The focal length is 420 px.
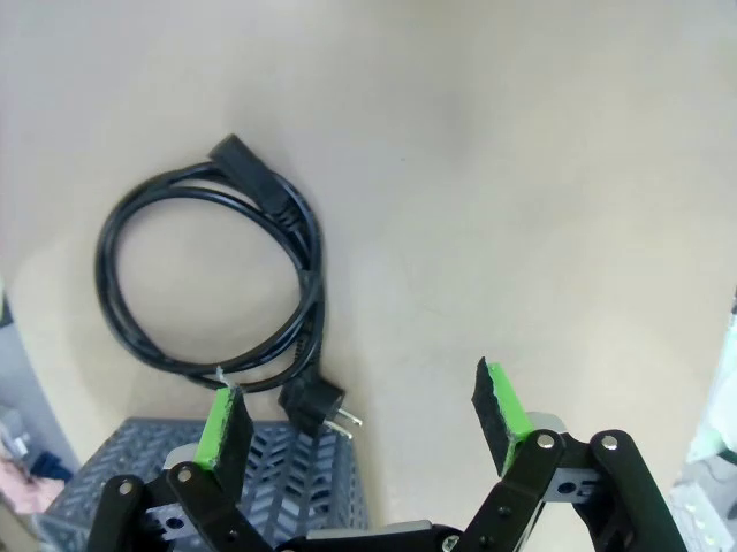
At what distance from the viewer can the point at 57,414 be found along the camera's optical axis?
0.307 meters

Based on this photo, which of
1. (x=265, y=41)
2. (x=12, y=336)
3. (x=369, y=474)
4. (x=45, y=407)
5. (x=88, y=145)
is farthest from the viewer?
(x=45, y=407)

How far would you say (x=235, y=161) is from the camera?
188mm

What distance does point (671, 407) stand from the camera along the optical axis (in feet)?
0.894

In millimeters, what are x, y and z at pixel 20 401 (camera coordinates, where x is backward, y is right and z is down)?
(-1521, -1780, 609)

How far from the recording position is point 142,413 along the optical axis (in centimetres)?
29.4

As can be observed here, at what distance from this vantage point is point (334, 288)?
24.7 centimetres

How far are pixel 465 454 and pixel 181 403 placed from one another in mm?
218

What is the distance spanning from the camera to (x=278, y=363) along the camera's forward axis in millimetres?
264

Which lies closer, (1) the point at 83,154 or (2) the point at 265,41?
(2) the point at 265,41

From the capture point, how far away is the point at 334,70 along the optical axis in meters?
0.204

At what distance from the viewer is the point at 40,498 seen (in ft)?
5.023

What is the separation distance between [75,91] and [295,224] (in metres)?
0.184

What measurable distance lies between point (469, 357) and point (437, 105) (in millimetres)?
154

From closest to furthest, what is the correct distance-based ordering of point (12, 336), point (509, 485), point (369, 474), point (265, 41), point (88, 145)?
point (509, 485), point (265, 41), point (88, 145), point (369, 474), point (12, 336)

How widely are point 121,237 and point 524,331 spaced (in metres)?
0.269

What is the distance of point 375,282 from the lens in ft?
0.801

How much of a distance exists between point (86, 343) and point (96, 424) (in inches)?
3.57

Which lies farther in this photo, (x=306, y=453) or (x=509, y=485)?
(x=306, y=453)

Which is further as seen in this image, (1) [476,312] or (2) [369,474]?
(2) [369,474]

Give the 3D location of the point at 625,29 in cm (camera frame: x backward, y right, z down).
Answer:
(-18.1, 15.1, -15.0)

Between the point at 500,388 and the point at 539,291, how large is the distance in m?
0.135

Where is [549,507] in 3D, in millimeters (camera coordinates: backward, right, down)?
(-313, 161, 202)
